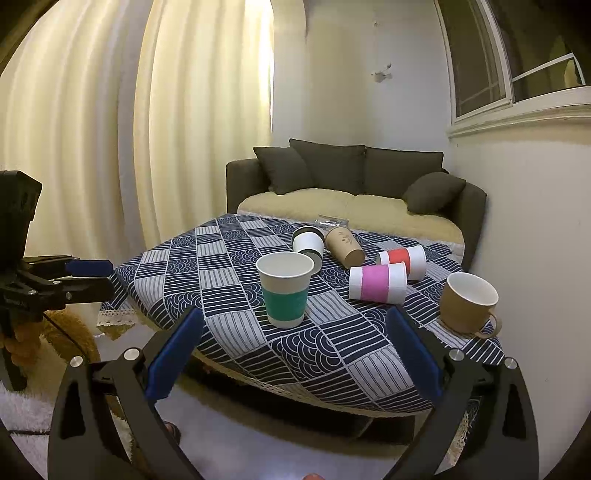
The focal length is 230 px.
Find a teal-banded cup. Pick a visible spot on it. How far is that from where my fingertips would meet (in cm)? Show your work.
Where the fingertips would meet: pixel (295, 307), depth ~ 12.9 cm
Teal-banded cup: pixel (284, 272), depth ~ 29.4 cm
Forward = object depth - fingertip depth = 29.4 - 12.9 = 16.5 cm
Right of the fingertips ~ -1.3 cm
Down from the fingertips ~ -0.1 cm
Distance = sqrt(forward**2 + right**2 + down**2) = sqrt(16.5**2 + (-1.3)**2 + (-0.1)**2) = 16.6 cm
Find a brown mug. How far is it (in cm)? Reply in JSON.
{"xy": [466, 314], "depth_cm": 24.8}
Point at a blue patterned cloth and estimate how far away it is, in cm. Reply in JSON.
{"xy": [339, 359], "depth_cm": 25.9}
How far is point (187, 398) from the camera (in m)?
0.518
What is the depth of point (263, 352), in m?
0.288
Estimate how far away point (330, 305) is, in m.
0.360
